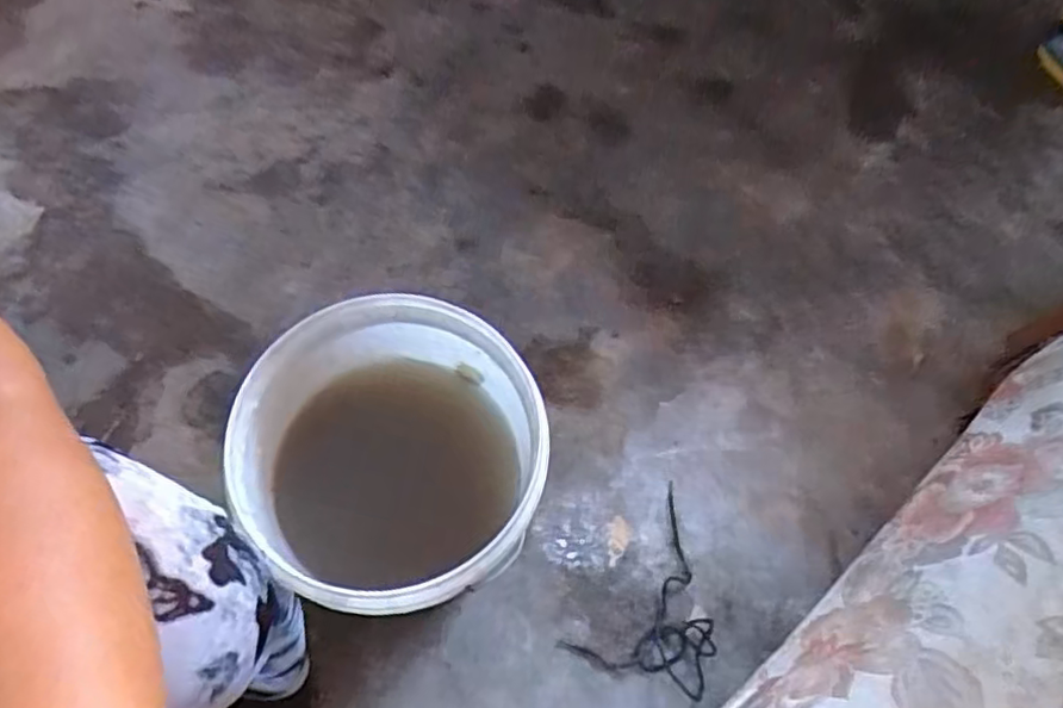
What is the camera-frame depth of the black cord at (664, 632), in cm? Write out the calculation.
Opposite edges: (671, 481), (557, 648)
Real span parallel to the image plane ≈ 21.2 cm
Span in pixels = sqrt((671 - 557)^2 + (648 - 481)^2) = 202 px
Focal length ≈ 720 px
Depth = focal length * real span / span in pixels = 720 * 21.2 / 202 = 75.6 cm
